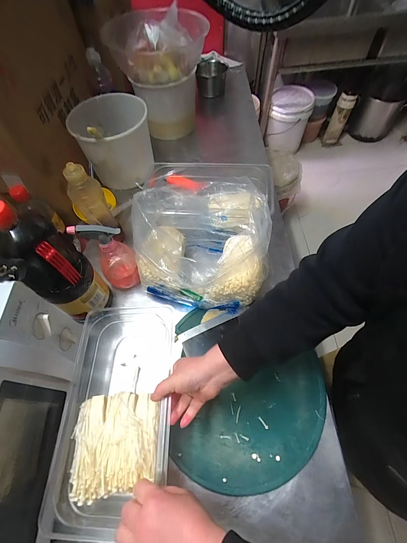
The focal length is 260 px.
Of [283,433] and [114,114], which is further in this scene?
[114,114]

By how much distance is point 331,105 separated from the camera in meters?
1.710

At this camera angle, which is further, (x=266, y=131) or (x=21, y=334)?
(x=266, y=131)

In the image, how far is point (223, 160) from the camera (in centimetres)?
89.8

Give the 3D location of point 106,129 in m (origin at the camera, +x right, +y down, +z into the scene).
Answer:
(-0.287, -0.422, 0.780)

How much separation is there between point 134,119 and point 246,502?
0.889 meters

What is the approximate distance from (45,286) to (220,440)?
410 mm

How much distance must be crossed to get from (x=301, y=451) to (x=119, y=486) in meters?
0.294

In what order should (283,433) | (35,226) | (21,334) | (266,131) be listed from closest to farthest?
(21,334) < (35,226) < (283,433) < (266,131)

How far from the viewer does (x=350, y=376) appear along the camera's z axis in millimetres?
448

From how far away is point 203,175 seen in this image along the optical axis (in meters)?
0.699

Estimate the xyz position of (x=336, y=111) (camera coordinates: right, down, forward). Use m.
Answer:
(0.880, -1.060, 1.746)

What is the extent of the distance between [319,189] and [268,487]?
1687 mm

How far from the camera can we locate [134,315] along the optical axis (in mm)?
586

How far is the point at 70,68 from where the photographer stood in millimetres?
793

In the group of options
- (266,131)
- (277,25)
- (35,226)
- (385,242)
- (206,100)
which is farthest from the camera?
(266,131)

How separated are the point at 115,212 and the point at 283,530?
703 millimetres

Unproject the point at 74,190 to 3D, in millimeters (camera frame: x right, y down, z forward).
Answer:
(-268, -169, 548)

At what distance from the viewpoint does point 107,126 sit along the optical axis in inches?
30.47

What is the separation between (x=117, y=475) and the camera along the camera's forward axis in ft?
1.231

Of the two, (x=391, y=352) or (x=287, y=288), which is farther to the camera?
(x=287, y=288)

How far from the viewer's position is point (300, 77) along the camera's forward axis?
4.833 feet

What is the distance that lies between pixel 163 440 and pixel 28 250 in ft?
1.159
